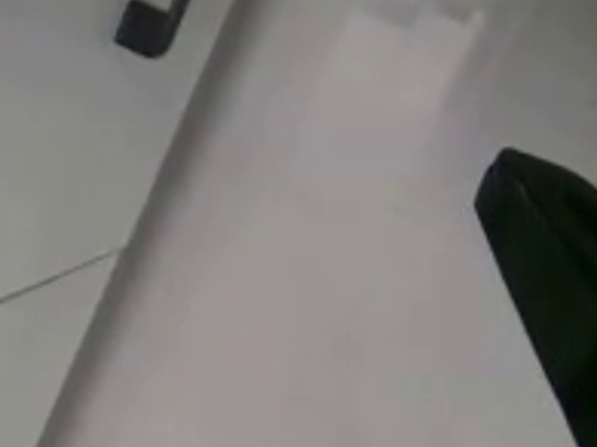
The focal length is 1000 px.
Pick the farther one: the surface at x=148, y=35 or the surface at x=255, y=71.
[A] the surface at x=255, y=71 [B] the surface at x=148, y=35
[A]
Camera distance of the surface at x=408, y=442?
[A] 647mm [B] 1519mm [C] 2328mm [D] 992mm
[A]
Tell me the distance from the viewpoint to the surface at x=270, y=350.
[A] 323mm [B] 659mm [C] 158mm [D] 78mm
[B]
How far does the surface at x=289, y=420 lie from the point of view of this shot?
[A] 333mm [B] 235mm [C] 470mm [D] 665mm
[D]
What's the camera depth reading for the surface at x=417, y=427?
[A] 2931mm [B] 6250mm [C] 1375mm [D] 645mm
[D]
Report the depth value at the surface at x=347, y=44.
[A] 419mm [B] 613mm [C] 287mm [D] 896mm
[B]
